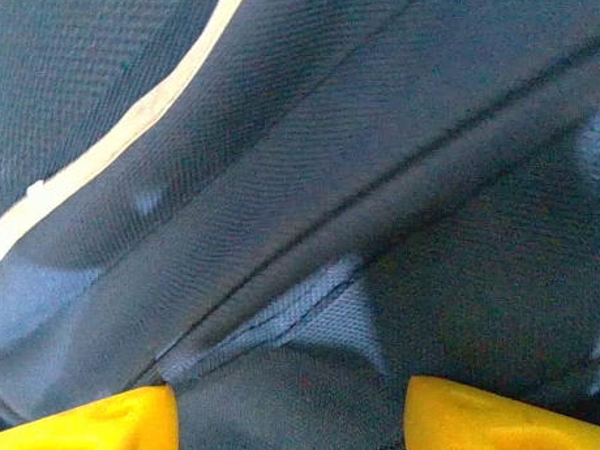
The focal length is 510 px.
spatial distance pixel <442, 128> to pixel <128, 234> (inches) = 2.5
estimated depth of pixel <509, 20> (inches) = 2.7
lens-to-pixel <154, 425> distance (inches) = 3.2
